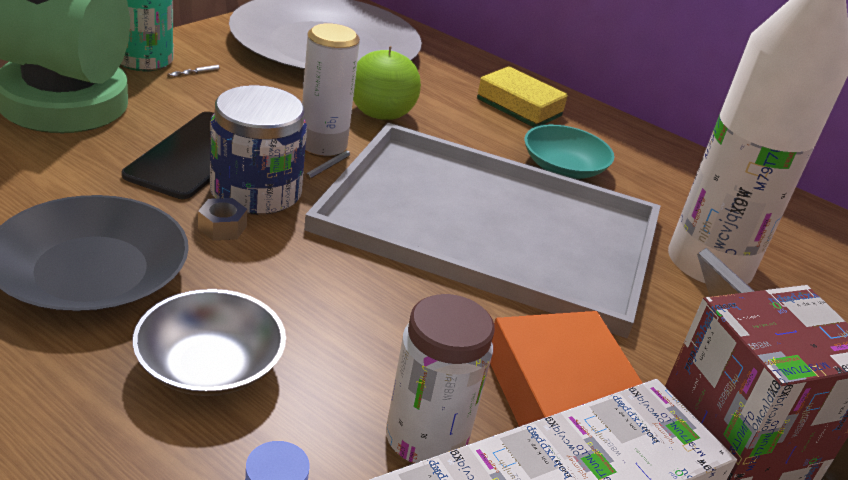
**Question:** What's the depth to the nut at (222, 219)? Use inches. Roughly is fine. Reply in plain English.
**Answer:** Estimated at 31 in.

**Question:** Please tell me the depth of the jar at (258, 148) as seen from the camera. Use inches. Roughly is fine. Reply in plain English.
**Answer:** 31 in or so.

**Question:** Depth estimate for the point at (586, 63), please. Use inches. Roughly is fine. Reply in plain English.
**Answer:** About 46 in from the camera.

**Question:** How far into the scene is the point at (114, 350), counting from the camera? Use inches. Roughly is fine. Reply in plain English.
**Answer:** 26 in.

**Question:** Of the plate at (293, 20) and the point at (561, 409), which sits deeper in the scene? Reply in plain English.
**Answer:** It would be the plate at (293, 20).

